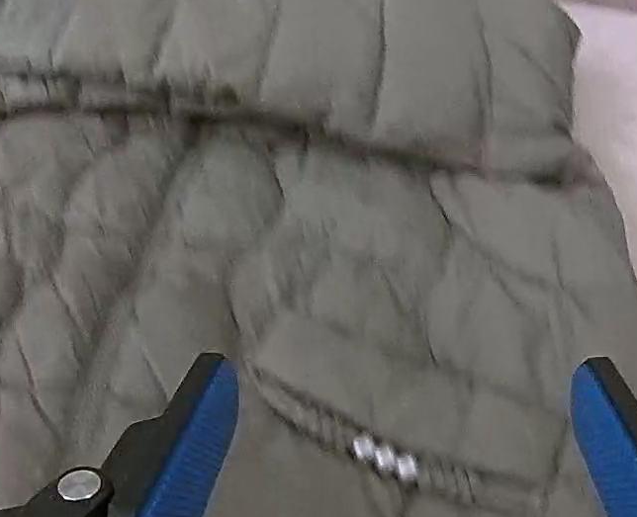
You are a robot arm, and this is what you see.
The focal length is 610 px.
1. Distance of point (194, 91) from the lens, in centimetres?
34.9 centimetres.
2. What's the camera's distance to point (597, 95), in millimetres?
462 millimetres.
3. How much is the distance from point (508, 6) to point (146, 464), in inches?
15.9 inches.
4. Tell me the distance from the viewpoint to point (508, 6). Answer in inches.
15.5 inches.
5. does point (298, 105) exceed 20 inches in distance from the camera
No.
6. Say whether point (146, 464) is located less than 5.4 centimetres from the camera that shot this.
No.
